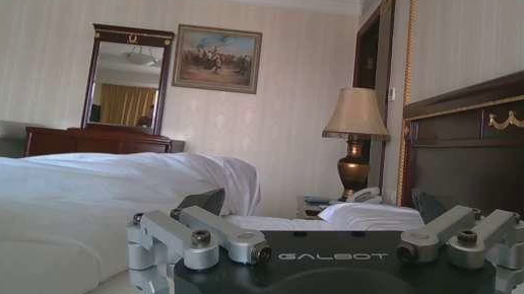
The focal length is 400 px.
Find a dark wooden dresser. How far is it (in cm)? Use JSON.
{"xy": [44, 140], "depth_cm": 304.3}
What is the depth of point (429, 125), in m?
1.757
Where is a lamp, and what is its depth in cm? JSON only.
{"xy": [357, 122], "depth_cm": 232.9}
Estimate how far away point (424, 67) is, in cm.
199.1
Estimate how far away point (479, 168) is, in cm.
131.9
